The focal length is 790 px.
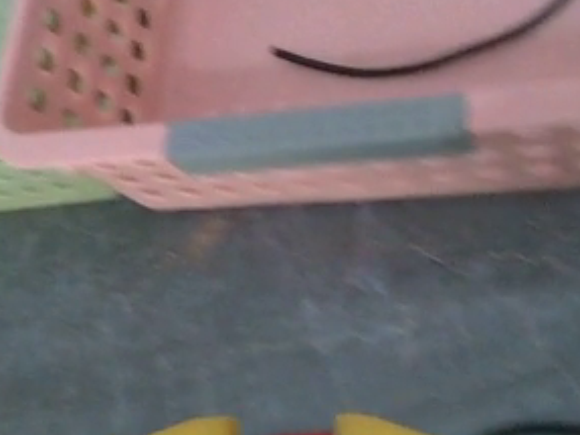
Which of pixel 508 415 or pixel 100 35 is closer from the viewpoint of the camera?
pixel 508 415

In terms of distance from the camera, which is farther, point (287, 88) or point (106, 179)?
point (287, 88)

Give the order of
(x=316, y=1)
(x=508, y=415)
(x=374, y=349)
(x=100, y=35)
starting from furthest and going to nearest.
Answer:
(x=316, y=1) → (x=100, y=35) → (x=374, y=349) → (x=508, y=415)

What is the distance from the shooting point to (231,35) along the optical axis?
1.039ft

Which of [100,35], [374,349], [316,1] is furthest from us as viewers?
[316,1]

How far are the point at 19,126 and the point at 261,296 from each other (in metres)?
0.100

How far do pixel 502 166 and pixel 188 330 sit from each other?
0.414 feet

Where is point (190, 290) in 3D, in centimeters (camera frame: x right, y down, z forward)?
(-3.6, 2.6, 29.2)

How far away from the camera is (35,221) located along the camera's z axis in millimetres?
331

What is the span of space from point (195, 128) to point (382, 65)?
0.103 metres

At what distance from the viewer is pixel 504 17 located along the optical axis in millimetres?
274

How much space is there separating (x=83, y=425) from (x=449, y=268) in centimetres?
14.4

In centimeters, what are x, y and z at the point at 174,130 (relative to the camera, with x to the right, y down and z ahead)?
(-3.1, -2.3, 21.0)

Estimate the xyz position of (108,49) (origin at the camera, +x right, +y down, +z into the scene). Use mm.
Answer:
(-67, -62, 288)

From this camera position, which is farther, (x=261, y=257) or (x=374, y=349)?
(x=261, y=257)

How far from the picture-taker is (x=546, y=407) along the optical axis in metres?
0.234

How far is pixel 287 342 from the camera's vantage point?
0.271m

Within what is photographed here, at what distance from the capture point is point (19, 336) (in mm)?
316

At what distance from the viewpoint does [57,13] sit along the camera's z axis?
26.3 cm

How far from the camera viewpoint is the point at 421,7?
0.287 metres

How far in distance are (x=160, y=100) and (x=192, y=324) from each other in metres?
0.092

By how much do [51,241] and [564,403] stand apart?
0.671 ft

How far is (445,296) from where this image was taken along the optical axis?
0.256 m
